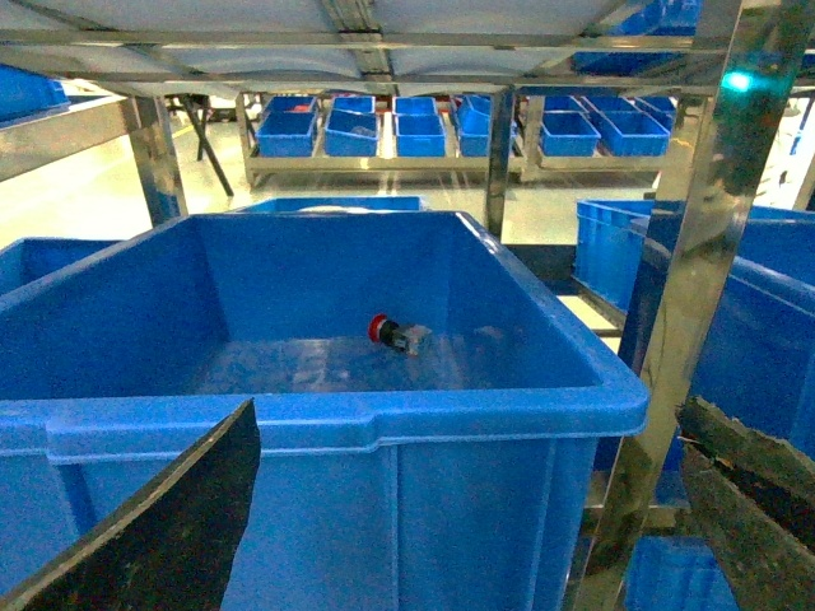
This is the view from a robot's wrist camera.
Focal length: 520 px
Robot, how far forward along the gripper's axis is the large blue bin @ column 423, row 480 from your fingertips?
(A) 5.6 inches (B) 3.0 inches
(B) 3.0 inches
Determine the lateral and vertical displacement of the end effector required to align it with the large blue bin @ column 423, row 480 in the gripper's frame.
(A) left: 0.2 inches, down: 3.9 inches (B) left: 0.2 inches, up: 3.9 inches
(A) left: 0.2 inches, down: 3.9 inches
